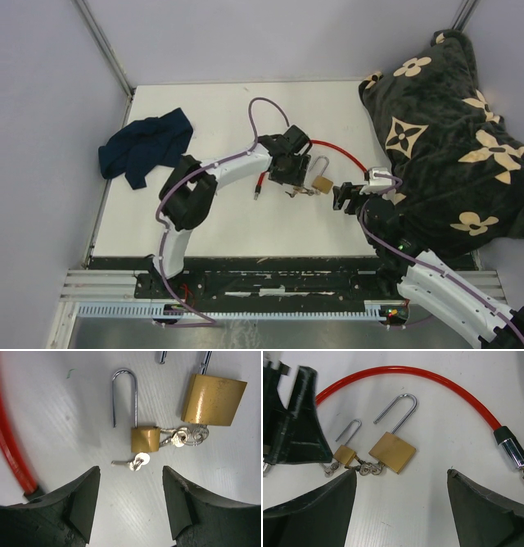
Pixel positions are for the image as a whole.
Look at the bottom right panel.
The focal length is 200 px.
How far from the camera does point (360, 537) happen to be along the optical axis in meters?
0.258

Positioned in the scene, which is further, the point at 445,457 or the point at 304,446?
the point at 445,457

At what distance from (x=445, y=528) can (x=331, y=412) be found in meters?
0.273

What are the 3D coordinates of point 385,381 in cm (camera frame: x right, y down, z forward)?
(-1.5, -12.6, 36.7)

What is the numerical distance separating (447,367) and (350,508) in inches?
12.26

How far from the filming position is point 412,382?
1.152 ft

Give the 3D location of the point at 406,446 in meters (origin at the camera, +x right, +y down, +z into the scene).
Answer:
(0.019, -0.003, 0.282)

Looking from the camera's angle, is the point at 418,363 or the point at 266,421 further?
the point at 418,363

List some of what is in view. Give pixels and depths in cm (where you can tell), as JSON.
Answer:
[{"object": "large padlock", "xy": [392, 451], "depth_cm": 28.3}, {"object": "small padlock", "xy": [343, 453], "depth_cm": 30.7}, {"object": "red cable lock", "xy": [444, 382]}]

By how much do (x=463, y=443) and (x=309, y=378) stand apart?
21.2 cm

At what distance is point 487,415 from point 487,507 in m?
0.234

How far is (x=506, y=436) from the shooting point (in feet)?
0.813

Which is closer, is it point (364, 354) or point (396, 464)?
point (396, 464)

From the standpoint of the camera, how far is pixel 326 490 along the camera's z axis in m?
0.102

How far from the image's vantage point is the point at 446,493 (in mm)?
256

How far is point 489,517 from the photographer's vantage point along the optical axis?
7.5 cm

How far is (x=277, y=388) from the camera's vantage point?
187mm

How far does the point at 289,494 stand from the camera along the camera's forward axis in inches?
12.21
